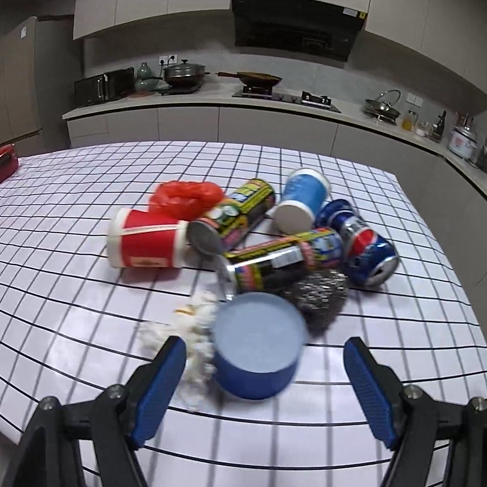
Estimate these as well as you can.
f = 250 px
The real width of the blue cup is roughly seven centimetres.
